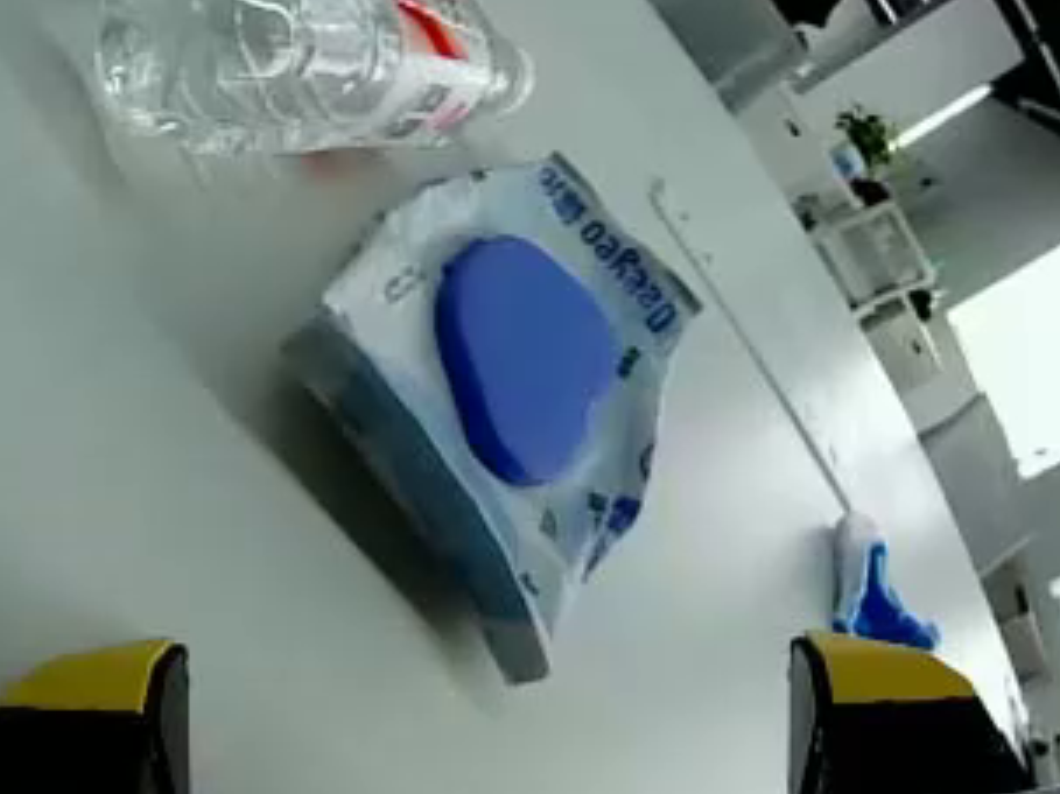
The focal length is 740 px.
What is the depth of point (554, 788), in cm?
17.2
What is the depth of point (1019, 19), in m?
4.083
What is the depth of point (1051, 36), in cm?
383.2
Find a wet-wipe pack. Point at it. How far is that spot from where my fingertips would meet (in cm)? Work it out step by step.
Where the fingertips would meet: pixel (476, 609), depth ≈ 12.4 cm
Wet-wipe pack: pixel (393, 383), depth ≈ 15.5 cm
Forward = object depth - fingertip depth = 15.5 - 12.4 = 3.1 cm
Right of the fingertips ≈ -1.8 cm
Down from the fingertips ≈ -3.8 cm
Distance = √(forward² + right² + down²) = √(3.1² + (-1.8)² + (-3.8)²) = 5.2 cm
